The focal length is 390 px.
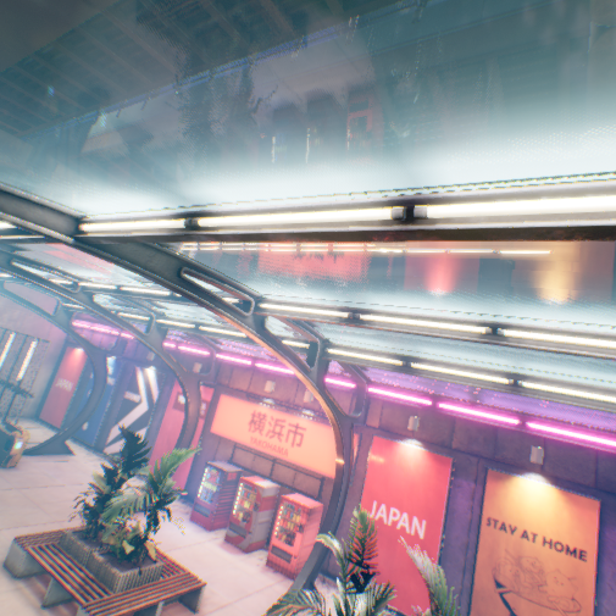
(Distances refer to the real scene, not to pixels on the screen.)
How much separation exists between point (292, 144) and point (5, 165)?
18.1 m

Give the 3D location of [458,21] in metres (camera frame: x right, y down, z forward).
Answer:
(4.49, -8.56, 10.97)

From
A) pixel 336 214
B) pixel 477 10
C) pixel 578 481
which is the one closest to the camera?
pixel 336 214

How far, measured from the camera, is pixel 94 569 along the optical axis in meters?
9.33

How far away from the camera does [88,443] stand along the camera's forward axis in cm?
2158

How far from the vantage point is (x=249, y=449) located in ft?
51.8

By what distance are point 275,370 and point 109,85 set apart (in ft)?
45.5

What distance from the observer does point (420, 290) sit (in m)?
35.9

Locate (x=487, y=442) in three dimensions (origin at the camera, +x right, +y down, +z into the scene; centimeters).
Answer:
(522, 387, 1116)

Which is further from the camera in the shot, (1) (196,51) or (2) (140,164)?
(2) (140,164)

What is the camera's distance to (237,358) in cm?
1626

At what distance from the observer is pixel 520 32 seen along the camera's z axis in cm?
974

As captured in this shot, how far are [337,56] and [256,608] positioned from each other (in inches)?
670

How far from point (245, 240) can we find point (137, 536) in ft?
29.3

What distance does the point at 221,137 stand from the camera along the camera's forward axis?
18.3 meters

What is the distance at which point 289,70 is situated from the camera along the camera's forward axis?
14819 millimetres

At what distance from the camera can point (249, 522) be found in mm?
13598

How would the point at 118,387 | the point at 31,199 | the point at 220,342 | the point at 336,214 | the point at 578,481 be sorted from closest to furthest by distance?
the point at 336,214
the point at 31,199
the point at 578,481
the point at 220,342
the point at 118,387

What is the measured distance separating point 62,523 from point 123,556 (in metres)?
4.50

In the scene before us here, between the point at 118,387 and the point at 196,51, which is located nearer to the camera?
the point at 196,51

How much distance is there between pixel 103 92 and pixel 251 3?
389 inches

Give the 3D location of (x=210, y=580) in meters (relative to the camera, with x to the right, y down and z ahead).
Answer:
(-2.61, 7.39, 11.22)

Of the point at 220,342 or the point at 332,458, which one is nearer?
the point at 332,458
